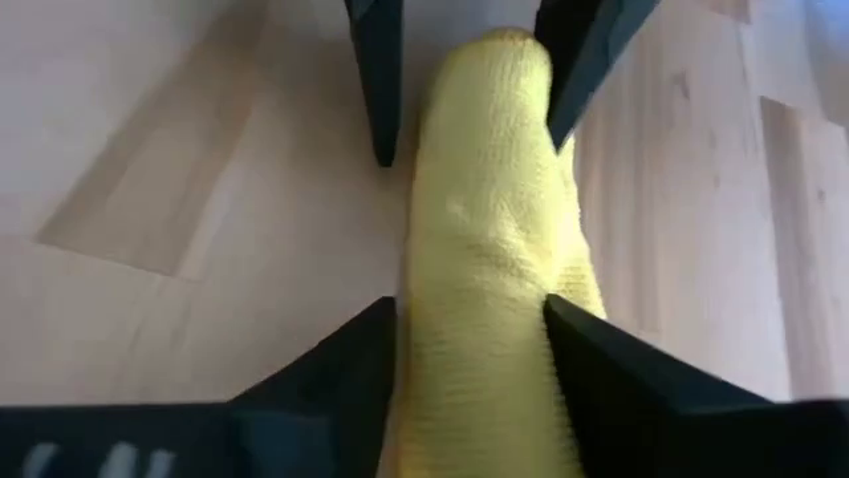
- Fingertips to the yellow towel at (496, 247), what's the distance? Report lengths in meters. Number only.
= 0.023
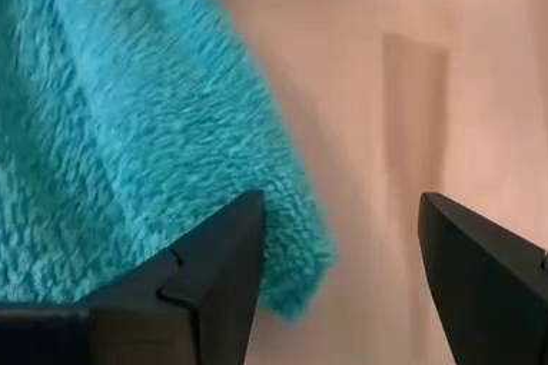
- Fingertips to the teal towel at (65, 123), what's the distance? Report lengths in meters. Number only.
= 0.076
